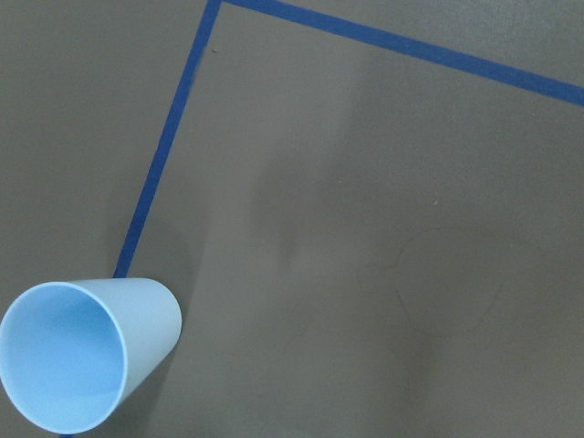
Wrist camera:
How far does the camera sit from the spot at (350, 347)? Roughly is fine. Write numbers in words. twenty-seven centimetres
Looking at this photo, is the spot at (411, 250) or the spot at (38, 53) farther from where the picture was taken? the spot at (38, 53)
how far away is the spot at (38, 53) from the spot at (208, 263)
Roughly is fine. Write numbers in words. twenty centimetres
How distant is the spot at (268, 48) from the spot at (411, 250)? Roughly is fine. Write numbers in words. sixteen centimetres
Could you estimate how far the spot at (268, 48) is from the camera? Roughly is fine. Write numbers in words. twenty-eight centimetres
